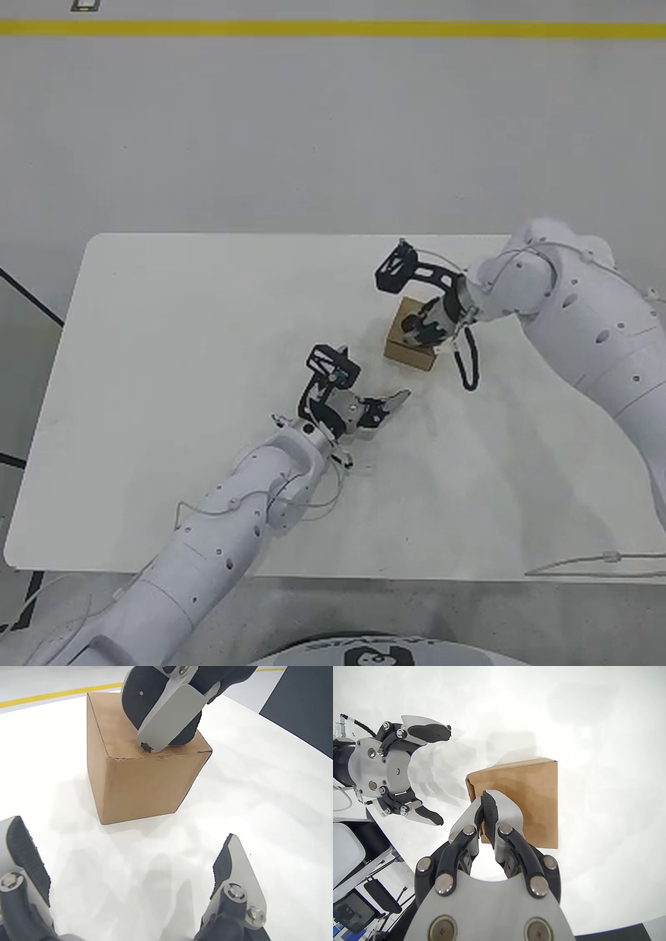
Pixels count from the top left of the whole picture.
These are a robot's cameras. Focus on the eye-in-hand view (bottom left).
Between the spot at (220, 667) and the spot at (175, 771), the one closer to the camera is the spot at (220, 667).
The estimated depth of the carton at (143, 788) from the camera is 16.1 centimeters.
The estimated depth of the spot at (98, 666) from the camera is 226.3 centimeters.
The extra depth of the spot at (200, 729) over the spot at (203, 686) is 24.3 centimeters.
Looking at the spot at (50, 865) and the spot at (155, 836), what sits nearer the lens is the spot at (50, 865).
